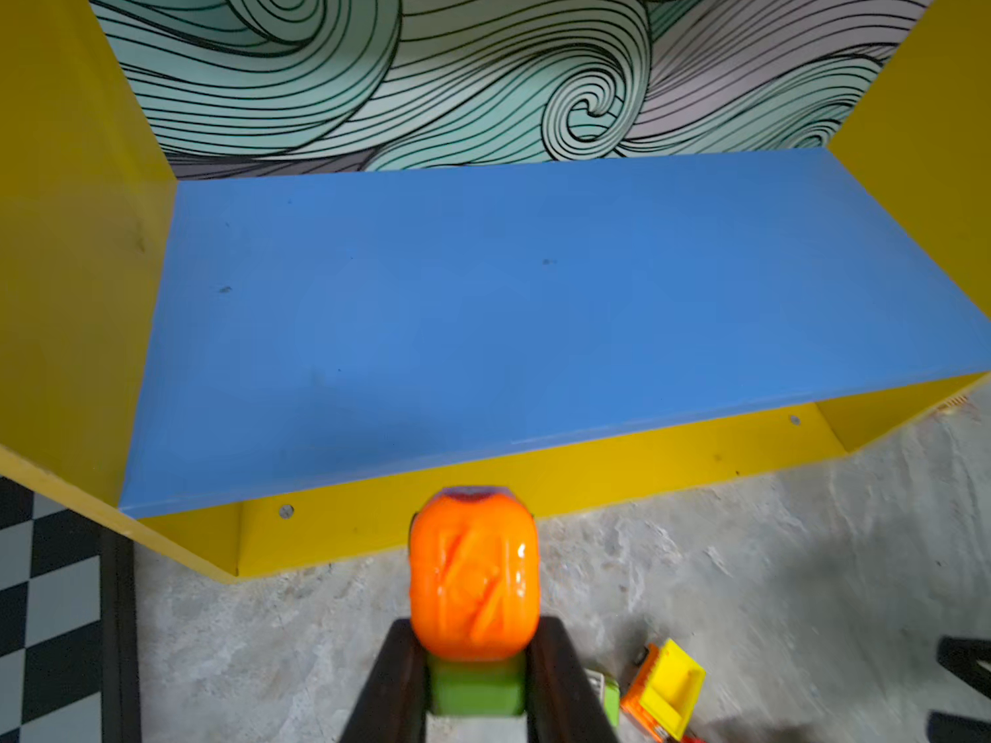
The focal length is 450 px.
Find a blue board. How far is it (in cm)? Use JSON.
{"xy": [398, 321], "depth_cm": 23.9}
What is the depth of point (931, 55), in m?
0.288
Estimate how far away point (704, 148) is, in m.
0.552
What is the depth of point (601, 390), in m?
0.228
